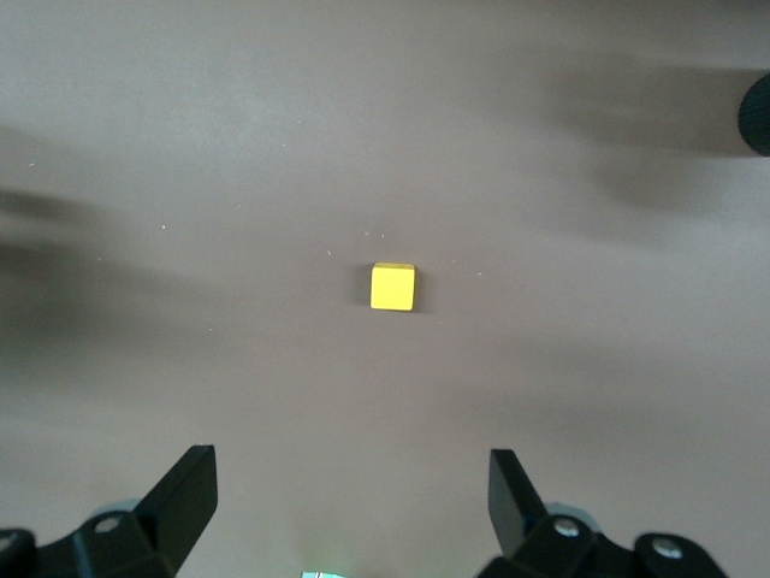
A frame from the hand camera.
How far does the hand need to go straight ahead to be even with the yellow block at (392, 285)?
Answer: Around 0.39 m.
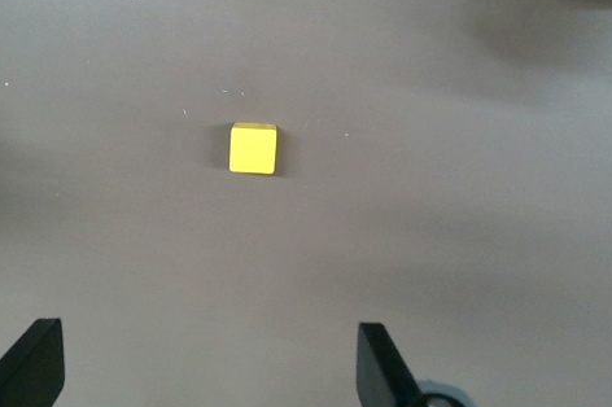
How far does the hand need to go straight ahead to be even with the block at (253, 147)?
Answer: Around 0.39 m.
